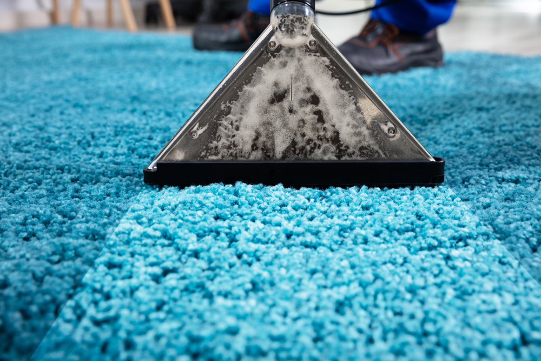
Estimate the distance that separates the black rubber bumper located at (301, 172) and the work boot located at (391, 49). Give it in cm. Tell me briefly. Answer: That's roughly 60.9 centimetres.
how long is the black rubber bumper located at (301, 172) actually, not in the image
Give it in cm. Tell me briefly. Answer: Maybe 28.5 centimetres.
